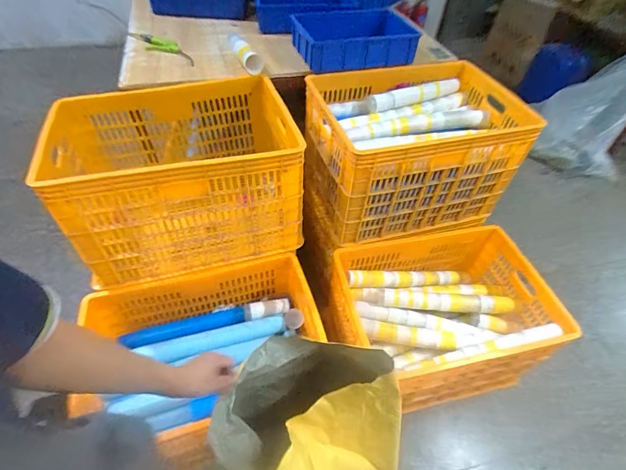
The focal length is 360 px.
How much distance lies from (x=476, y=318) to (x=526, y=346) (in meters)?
0.22

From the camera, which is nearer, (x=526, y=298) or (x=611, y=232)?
(x=526, y=298)

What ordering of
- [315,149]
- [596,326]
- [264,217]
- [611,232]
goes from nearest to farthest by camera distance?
[264,217] < [315,149] < [596,326] < [611,232]

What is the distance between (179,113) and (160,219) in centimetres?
40.1

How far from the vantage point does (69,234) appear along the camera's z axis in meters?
0.88

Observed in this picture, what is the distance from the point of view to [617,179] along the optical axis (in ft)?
6.54

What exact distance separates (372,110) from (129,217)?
2.783 feet

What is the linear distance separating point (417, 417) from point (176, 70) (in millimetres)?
1388

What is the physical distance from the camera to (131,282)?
1.05 meters

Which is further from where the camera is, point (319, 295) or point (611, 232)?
point (611, 232)

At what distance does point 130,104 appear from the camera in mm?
1098

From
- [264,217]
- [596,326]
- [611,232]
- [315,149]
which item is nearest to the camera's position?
[264,217]

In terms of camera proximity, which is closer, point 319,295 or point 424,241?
point 424,241

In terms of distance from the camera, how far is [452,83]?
4.259 ft

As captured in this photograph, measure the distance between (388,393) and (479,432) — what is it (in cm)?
72.9

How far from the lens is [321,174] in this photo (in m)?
1.19

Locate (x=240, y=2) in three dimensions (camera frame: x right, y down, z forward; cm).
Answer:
(-30.2, -97.3, 149.7)

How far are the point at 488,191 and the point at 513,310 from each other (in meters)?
0.40

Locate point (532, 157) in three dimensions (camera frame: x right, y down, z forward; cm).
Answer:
(131.1, -46.5, 214.5)

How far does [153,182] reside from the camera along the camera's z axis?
2.822 feet

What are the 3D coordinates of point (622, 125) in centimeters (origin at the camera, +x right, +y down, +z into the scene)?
(162.3, -57.5, 187.8)

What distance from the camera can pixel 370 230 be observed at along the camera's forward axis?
1.21 m

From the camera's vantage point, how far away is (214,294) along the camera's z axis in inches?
47.32
